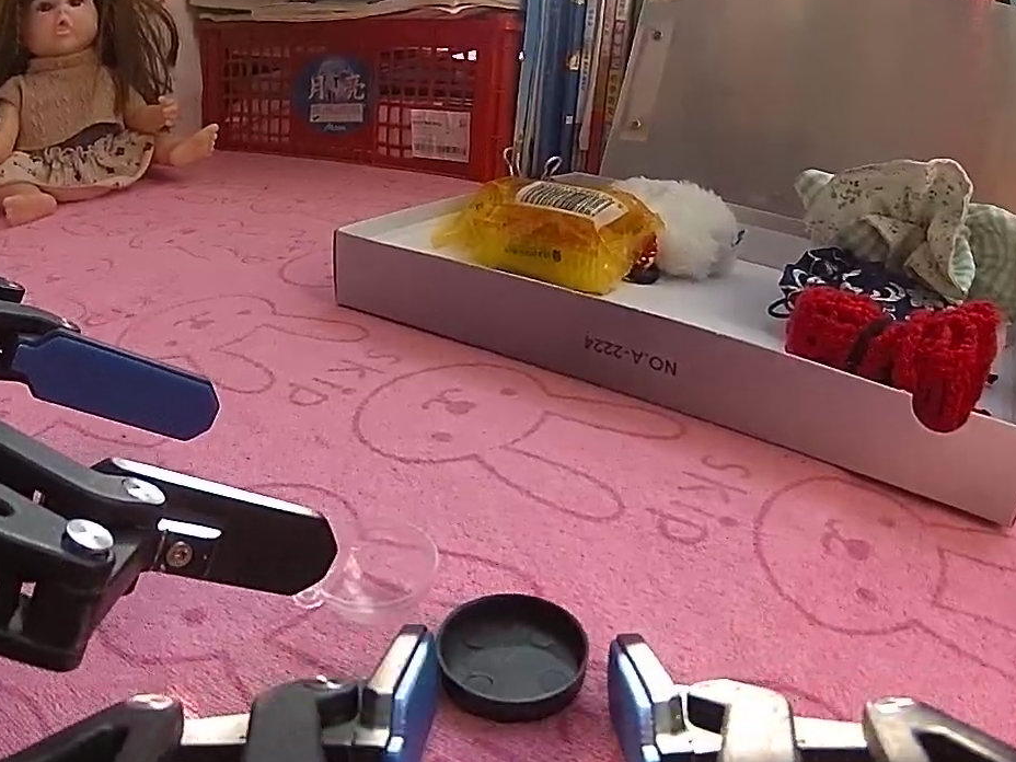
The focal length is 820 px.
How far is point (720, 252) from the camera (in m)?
0.434
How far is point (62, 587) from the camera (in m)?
0.097
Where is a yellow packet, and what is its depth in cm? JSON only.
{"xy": [582, 238], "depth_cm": 37.2}
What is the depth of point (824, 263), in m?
0.361
